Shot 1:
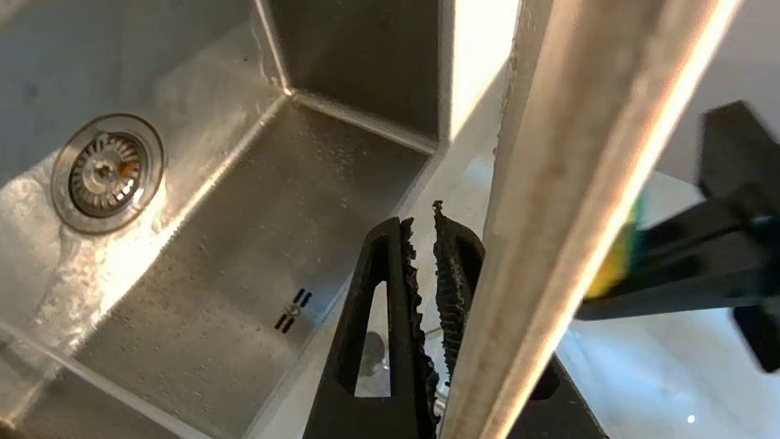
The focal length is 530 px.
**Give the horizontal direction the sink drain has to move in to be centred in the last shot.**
right

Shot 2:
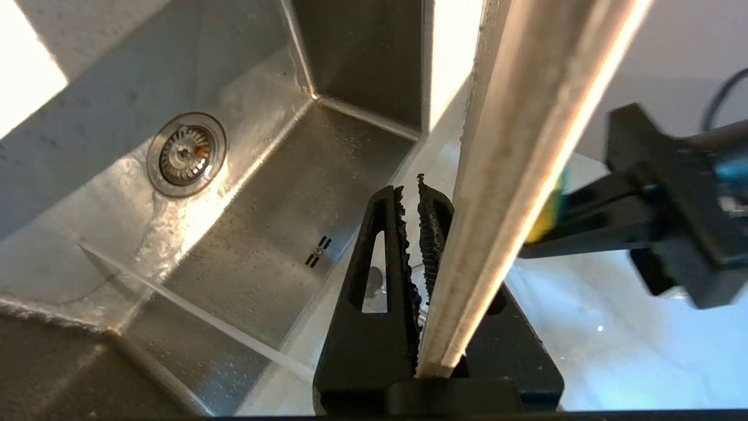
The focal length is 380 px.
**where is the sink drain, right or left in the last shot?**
left

